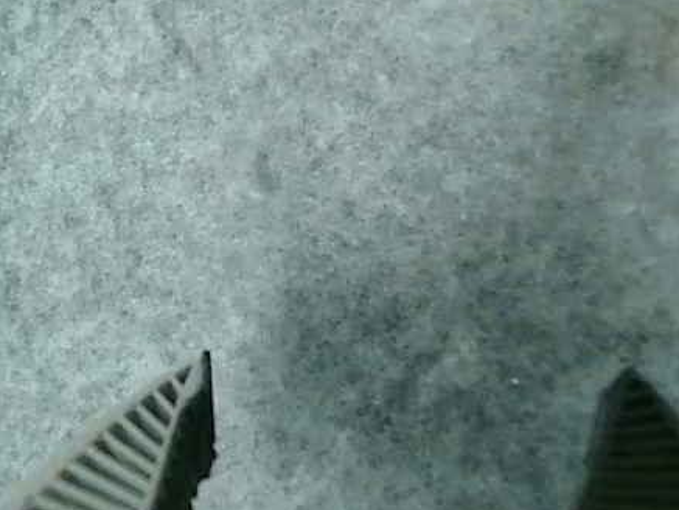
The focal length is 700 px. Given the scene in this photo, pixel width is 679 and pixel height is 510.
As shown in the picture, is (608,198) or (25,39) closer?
(608,198)

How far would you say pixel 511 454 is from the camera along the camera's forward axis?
0.432 ft

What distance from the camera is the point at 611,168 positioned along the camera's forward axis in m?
0.132

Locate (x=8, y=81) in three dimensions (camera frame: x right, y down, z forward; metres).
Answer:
(-0.077, -0.041, 0.158)

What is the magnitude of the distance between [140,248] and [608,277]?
0.090 metres

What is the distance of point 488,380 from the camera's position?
133 mm

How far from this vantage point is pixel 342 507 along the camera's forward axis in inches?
5.24

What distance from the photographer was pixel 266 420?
13.8 centimetres

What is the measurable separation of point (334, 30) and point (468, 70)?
2.8 centimetres

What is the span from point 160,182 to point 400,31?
57 millimetres

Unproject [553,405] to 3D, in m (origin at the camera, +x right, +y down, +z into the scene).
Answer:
(0.038, 0.027, 0.131)

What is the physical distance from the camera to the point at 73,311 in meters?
0.145

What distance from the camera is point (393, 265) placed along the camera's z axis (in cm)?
13.5

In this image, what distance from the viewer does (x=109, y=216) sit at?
0.477 feet

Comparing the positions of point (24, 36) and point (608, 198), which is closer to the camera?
point (608, 198)

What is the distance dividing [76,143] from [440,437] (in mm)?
97

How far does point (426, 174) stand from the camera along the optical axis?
13.5 centimetres

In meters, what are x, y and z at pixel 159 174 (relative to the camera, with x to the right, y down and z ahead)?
(-0.038, -0.017, 0.145)

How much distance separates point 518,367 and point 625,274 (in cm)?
2.5

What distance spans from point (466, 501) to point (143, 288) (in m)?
0.075
